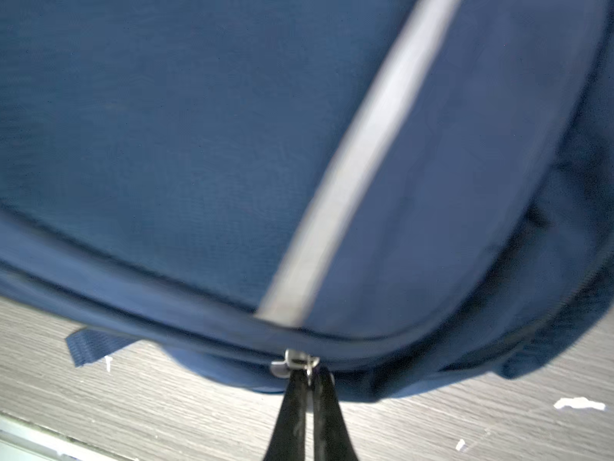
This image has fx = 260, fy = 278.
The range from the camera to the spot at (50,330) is 22.7 centimeters.
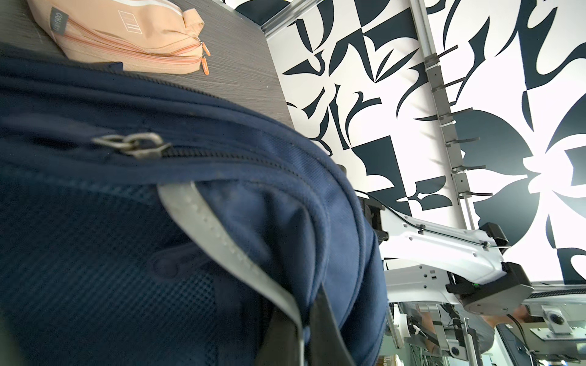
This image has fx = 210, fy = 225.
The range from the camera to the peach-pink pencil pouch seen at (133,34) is 30.3 centimeters.
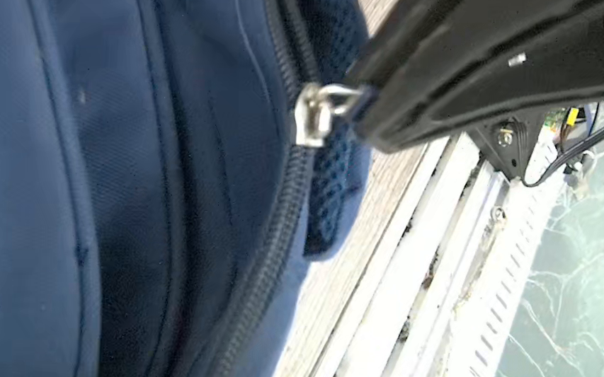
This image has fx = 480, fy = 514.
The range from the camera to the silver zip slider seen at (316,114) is 10.3 centimeters.
